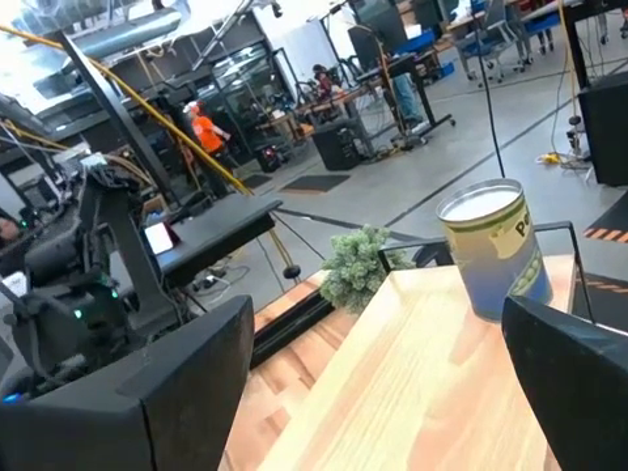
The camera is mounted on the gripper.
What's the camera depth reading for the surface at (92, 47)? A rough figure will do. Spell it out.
Fourteen feet.
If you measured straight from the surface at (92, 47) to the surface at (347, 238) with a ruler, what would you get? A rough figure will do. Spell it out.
Fifteen feet.
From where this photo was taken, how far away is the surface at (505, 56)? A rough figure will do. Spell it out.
Seventeen feet.
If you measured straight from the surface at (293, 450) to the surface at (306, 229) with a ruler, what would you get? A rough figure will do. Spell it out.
Twelve feet.
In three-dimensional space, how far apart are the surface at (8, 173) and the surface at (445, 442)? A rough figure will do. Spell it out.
Sixteen feet.
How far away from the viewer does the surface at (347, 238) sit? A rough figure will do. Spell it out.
Two feet.
